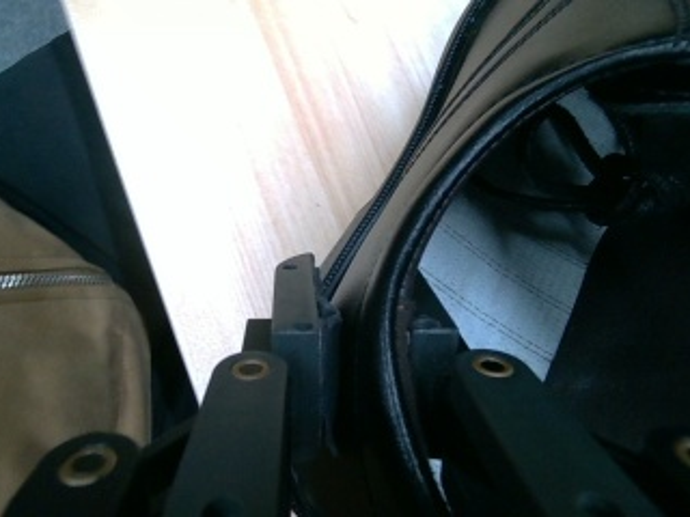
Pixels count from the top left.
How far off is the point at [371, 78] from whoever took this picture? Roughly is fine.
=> About 8 in.
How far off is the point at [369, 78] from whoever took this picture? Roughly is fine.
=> About 8 in.
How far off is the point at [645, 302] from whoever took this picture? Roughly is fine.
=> About 8 in.
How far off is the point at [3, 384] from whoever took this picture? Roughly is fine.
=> About 8 in.
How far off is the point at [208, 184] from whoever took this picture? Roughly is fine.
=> About 8 in.
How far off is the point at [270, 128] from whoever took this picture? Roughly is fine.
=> About 8 in.
